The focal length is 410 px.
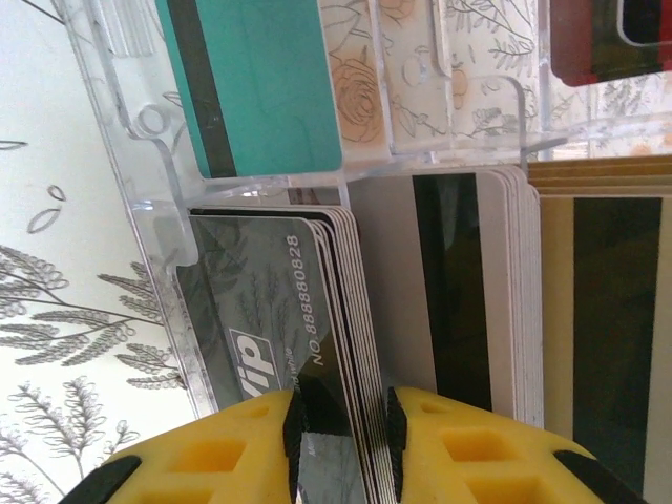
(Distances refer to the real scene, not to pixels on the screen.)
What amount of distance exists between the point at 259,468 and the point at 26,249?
76 mm

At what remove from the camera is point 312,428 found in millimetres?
90

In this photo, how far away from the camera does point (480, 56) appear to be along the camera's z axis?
0.559 ft

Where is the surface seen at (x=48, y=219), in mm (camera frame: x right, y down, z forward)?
(-68, -7, 95)

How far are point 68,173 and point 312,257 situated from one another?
66 millimetres

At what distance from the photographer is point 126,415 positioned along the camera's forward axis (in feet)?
0.366

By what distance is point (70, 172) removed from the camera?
0.314 feet

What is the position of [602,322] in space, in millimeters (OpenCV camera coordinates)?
(49, 13, 75)

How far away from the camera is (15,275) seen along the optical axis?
0.305 ft

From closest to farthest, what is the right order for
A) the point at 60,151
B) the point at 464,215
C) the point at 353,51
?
the point at 464,215 → the point at 60,151 → the point at 353,51

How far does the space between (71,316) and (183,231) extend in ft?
0.111

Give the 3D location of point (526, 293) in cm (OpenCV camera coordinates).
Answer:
(3.3, 0.7, 7.2)

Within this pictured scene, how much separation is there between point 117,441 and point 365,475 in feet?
0.236

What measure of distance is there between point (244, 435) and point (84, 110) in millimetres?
82

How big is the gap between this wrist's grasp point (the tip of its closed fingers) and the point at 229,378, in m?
0.035

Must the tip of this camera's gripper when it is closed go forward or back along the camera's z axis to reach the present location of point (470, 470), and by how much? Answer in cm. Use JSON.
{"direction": "back", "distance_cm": 3.4}

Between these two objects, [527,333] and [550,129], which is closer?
[527,333]

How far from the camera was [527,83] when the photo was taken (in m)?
0.192

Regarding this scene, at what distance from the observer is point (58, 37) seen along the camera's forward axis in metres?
0.091

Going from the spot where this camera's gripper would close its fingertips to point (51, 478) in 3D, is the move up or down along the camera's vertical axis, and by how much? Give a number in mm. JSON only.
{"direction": "down", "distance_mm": 22}

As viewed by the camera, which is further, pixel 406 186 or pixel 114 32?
pixel 114 32

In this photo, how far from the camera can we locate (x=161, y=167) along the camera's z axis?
0.107 metres

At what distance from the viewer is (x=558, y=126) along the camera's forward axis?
213 mm

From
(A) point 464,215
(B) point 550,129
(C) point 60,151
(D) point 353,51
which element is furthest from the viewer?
(B) point 550,129

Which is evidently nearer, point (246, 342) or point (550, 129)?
point (246, 342)

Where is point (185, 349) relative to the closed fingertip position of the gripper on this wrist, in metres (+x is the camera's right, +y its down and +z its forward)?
(-0.046, -0.007, 0.025)
